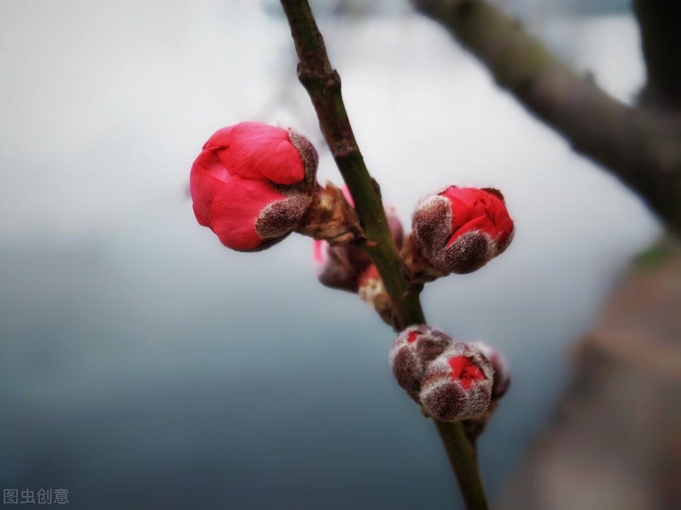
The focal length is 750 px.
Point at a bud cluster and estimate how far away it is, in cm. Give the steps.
Location: (448, 374)
Edges: (391, 349), (501, 395)
Span in pixels = sqrt((501 - 391)^2 + (395 - 349)^2) = 119 px
True span: about 1.2 cm
Distance = focal length * true span / span in pixels = 750 * 1.2 / 119 = 7.6 cm
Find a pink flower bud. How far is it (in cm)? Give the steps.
Location: (253, 184)
Edges: (211, 230), (298, 134)
Span in pixels = sqrt((298 - 211)^2 + (230 - 134)^2) = 130 px
True span: about 1.2 cm
Distance = focal length * true span / span in pixels = 750 * 1.2 / 130 = 6.9 cm
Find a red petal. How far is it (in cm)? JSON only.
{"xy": [258, 152], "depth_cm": 6.9}
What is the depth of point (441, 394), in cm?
7.4
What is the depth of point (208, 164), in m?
0.070
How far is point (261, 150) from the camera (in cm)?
6.9
